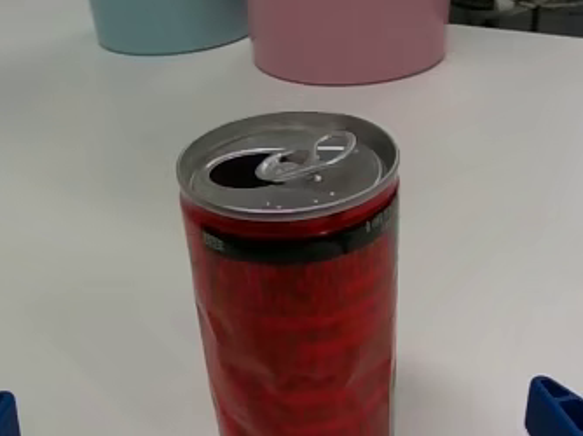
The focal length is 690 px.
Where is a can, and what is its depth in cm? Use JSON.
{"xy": [294, 250], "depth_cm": 14.5}
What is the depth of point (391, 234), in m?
0.159
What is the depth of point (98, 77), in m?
0.532
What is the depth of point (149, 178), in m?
0.380
